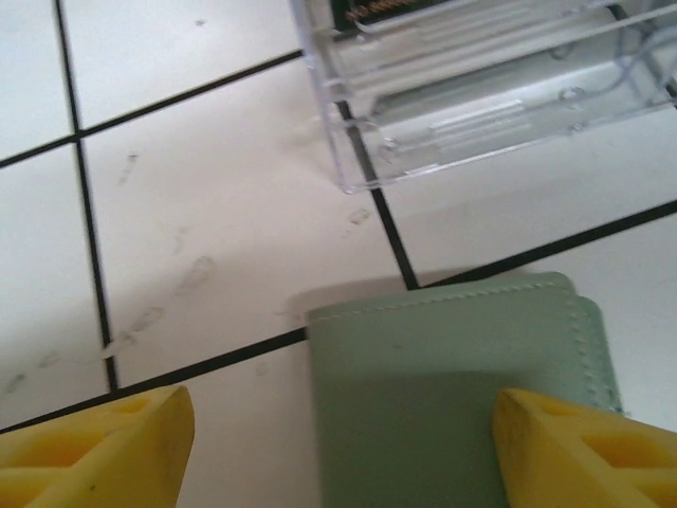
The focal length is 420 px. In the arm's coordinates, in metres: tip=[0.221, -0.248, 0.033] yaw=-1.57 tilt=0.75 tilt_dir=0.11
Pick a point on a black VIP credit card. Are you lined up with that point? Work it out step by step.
Black VIP credit card: at (372, 16)
Going straight down, the gripper lands at: (347, 405)
Offset right in the image ≈ 0.009 m
Offset up in the image ≈ 0.110 m
Image right, in the arm's axes = (cos(yaw), sin(yaw)) = (cos(-1.57), sin(-1.57)) = (0.001, -1.000)
Image up, in the arm's axes = (-sin(yaw), cos(yaw)) = (1.000, 0.001)
Move = offset right × image right + offset up × image up = 0.009 × (0.001, -1.000) + 0.110 × (1.000, 0.001) = (0.110, -0.009) m
Target = tip + move = (0.221, -0.248) + (0.110, -0.009) = (0.331, -0.257) m
Length of the move = √(0.110² + (-0.009)²) = 0.110 m
Lined up (within 0.02 m)? 0.110 ≥ 0.02, so no
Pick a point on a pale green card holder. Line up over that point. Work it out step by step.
Pale green card holder: at (413, 367)
Going straight down, the gripper lands at: (347, 405)
Offset right in the image ≈ 0.016 m
Offset up in the image ≈ 0.009 m
Image right, in the arm's axes = (cos(yaw), sin(yaw)) = (cos(-1.57), sin(-1.57)) = (0.001, -1.000)
Image up, in the arm's axes = (-sin(yaw), cos(yaw)) = (1.000, 0.001)
Move = offset right × image right + offset up × image up = 0.016 × (0.001, -1.000) + 0.009 × (1.000, 0.001) = (0.009, -0.016) m
Target = tip + move = (0.221, -0.248) + (0.009, -0.016) = (0.230, -0.264) m
Length of the move = √(0.009² + (-0.016)²) = 0.018 m
Lined up before the move (within 0.02 m)? 0.018 < 0.02, so yes
